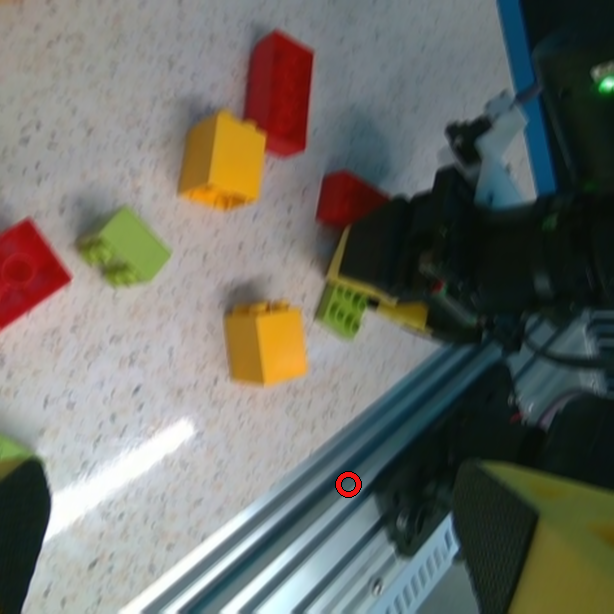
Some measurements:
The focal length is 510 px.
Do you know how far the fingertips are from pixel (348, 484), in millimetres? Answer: It measures 284 mm.
